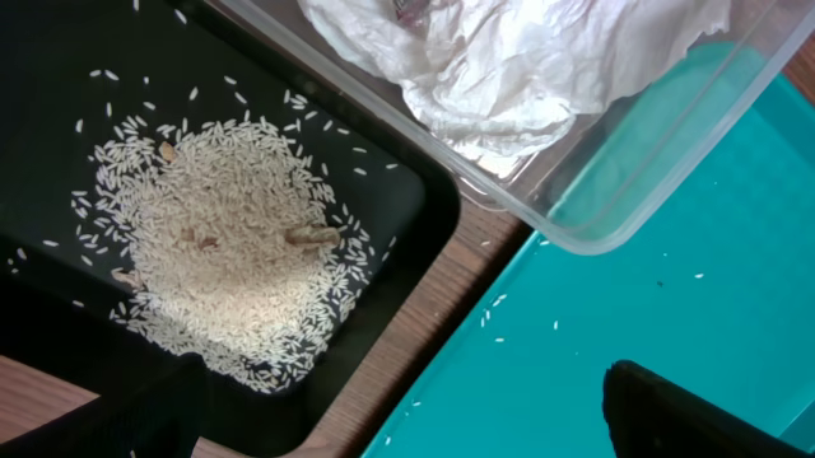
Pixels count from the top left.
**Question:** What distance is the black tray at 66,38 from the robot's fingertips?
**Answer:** 22.9 cm

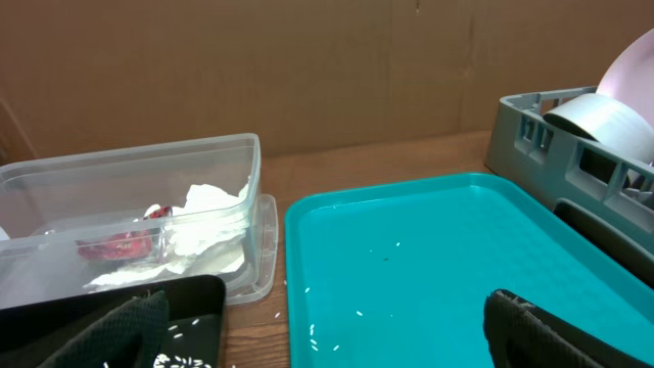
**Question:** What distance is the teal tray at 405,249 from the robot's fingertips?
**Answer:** 28.4 cm

